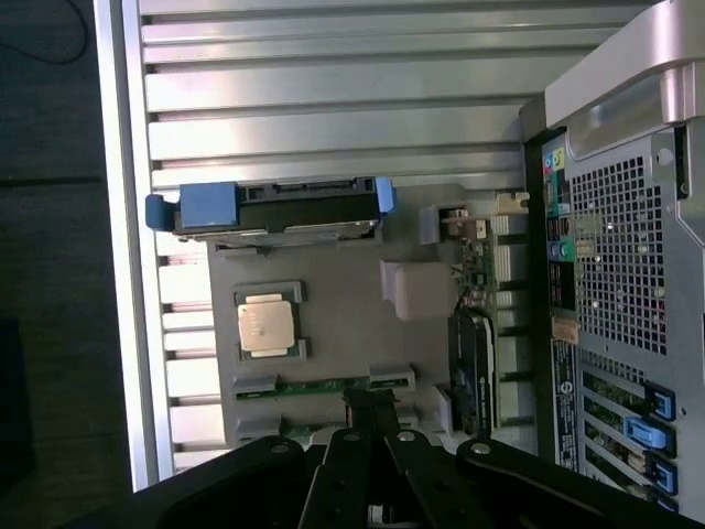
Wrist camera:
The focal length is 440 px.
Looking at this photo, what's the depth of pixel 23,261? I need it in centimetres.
121.7 cm
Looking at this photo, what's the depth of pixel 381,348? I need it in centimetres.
36.2 cm
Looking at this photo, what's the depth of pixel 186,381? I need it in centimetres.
36.8 cm
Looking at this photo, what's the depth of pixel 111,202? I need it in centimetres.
36.2 cm
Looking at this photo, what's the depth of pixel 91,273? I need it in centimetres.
121.8 cm
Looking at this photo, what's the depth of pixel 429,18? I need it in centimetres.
36.7 cm
